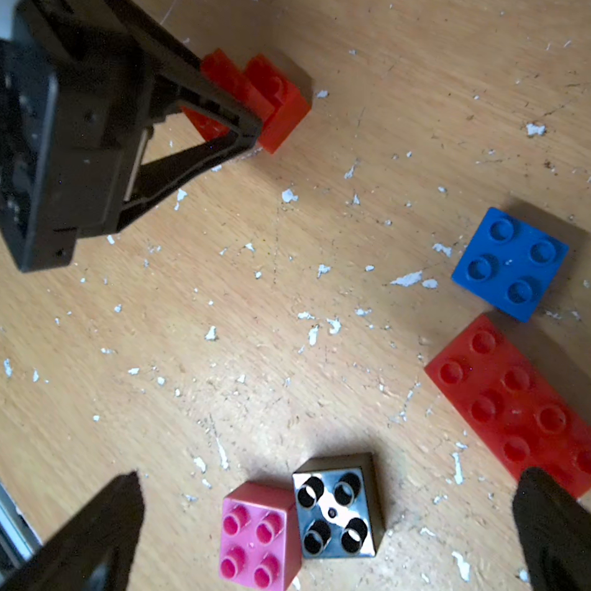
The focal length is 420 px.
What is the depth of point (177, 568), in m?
0.210
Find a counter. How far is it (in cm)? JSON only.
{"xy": [423, 48], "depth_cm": 20.3}
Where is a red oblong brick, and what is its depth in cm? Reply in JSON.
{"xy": [520, 403], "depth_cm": 15.2}
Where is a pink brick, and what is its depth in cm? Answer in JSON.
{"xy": [260, 537], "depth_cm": 17.5}
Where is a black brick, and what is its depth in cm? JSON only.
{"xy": [337, 513], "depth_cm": 16.9}
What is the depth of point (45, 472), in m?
0.246
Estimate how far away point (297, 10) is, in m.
0.230
